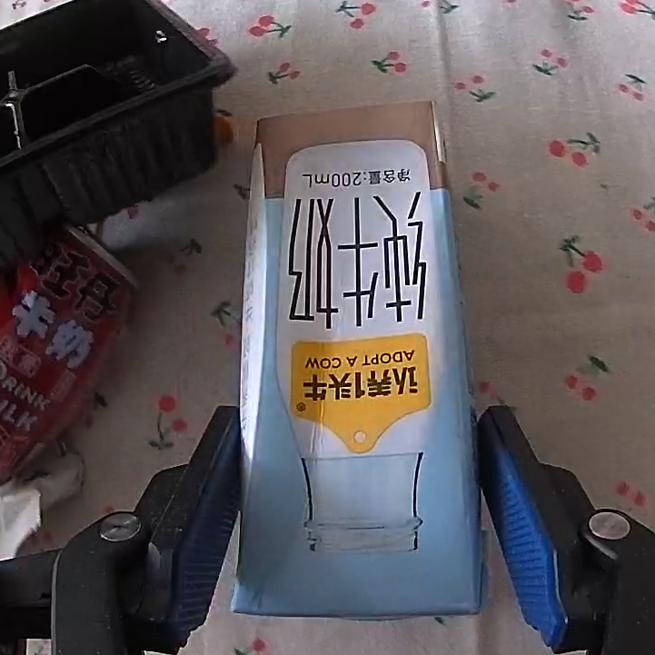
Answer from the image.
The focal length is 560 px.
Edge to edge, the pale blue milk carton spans 44 mm.
